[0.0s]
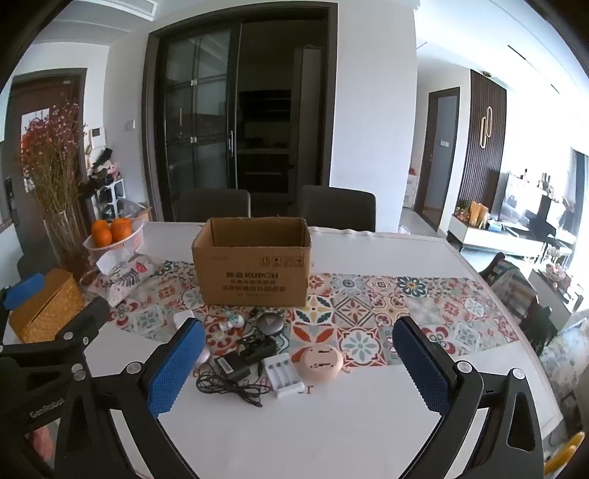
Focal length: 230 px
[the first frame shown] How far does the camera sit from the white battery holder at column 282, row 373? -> 34.4 cm.
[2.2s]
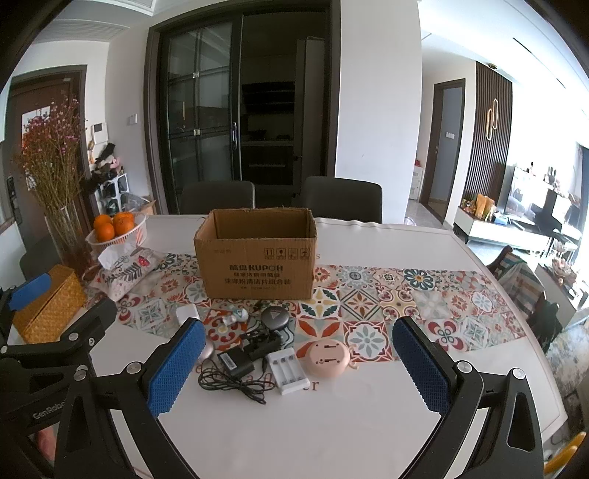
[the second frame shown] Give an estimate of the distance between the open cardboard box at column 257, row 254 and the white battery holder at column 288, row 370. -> 21.4 cm.
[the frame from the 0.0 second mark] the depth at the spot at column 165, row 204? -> 183.3 cm.
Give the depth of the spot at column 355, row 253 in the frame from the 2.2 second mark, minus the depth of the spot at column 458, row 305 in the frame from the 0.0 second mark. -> 16.1 cm.
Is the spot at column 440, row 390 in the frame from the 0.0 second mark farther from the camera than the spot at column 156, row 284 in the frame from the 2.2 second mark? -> No.
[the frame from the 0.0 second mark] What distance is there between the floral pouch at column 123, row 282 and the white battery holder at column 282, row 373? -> 45.3 cm.
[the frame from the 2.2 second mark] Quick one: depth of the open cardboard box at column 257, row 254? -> 41.7 cm.
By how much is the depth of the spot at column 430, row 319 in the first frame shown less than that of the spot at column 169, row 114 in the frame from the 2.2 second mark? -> 98.1 cm.
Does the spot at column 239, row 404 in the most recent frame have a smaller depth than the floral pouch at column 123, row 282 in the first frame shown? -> Yes.
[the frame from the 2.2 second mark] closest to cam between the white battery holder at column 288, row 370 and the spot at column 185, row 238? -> The white battery holder at column 288, row 370.
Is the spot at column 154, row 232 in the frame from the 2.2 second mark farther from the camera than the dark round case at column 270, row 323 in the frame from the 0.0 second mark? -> Yes.
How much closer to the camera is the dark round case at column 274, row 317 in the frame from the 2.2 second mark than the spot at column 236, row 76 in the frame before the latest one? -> 87.5 cm.
